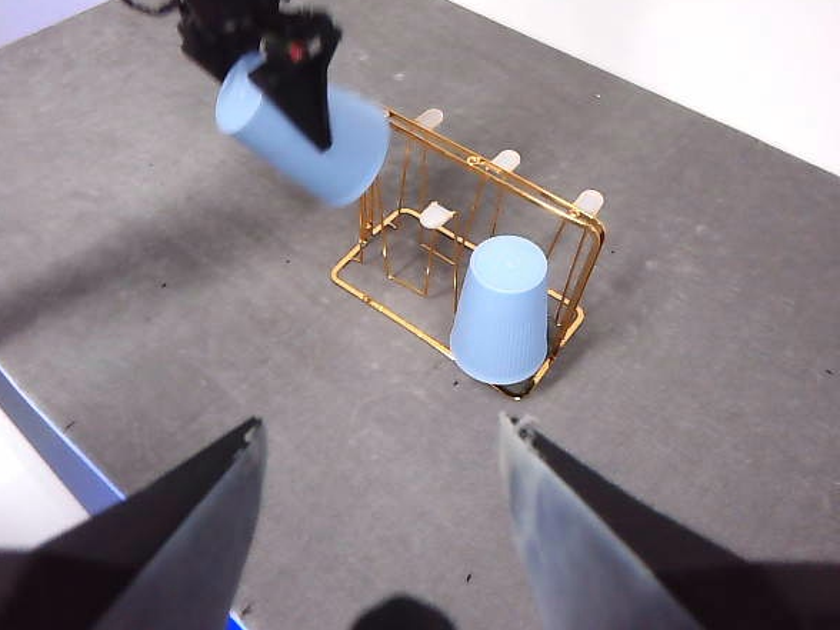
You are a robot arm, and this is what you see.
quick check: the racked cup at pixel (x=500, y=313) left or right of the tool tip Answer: From what I can see, right.
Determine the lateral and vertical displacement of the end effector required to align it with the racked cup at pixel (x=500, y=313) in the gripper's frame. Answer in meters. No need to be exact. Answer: The gripper should go 0.08 m right and 0.10 m down.
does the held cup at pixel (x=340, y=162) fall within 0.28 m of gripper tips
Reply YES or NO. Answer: NO
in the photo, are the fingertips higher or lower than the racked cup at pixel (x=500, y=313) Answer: In the photo, the fingertips appear lower than the racked cup at pixel (x=500, y=313).
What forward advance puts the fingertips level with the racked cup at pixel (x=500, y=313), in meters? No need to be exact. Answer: About 0.32 m along the axis.
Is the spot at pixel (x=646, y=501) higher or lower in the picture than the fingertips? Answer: In the picture, the spot at pixel (x=646, y=501) appears lower than the fingertips.
